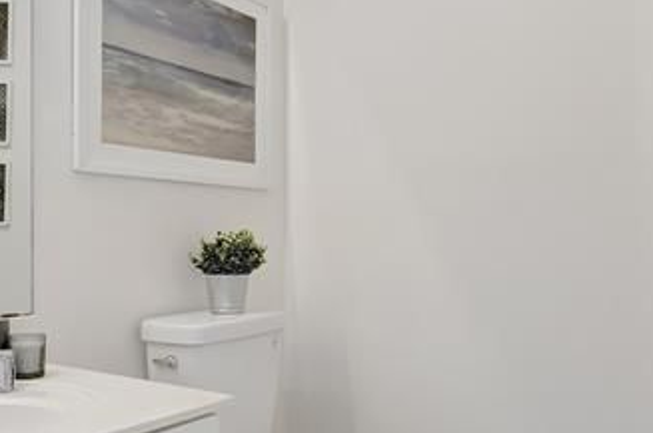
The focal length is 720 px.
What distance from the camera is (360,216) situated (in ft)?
7.10

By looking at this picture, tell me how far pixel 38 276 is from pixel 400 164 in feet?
3.49

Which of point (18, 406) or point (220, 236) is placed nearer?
point (18, 406)

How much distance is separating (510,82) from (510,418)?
0.89m

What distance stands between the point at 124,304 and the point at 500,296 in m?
0.97

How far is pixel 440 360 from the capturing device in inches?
79.3

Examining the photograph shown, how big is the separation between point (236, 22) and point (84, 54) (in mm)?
614

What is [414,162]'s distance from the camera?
2081mm

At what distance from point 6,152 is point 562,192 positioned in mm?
1322

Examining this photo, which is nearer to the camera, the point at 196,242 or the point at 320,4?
the point at 196,242

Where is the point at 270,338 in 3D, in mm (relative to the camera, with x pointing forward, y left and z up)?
(1828, 148, -314)

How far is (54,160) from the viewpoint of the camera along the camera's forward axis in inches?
60.2

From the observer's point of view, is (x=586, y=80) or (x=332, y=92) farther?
(x=332, y=92)

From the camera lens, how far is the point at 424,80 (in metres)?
2.08

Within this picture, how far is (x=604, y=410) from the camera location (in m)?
1.81

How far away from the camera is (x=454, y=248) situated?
2.01 meters

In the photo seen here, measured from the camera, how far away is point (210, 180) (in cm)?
195

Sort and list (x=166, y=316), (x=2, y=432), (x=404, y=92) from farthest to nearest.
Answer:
(x=404, y=92) > (x=166, y=316) > (x=2, y=432)

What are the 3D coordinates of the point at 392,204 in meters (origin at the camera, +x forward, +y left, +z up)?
(2.11, -0.18, 0.03)

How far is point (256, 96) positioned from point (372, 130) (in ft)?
1.19

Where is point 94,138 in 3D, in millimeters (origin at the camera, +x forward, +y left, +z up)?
(1602, 528, 175)

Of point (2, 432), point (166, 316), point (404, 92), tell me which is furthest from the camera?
point (404, 92)

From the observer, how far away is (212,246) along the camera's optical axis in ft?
6.12
